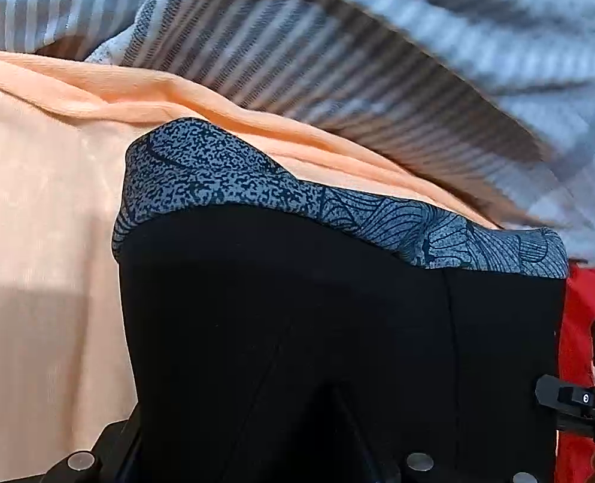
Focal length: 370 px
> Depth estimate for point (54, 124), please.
About 19.5 centimeters.
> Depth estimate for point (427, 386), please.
About 15.8 centimeters.
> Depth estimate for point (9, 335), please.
About 14.7 centimeters.
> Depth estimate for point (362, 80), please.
About 25.3 centimeters.
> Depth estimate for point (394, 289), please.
About 16.5 centimeters.
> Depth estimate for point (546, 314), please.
About 21.4 centimeters.
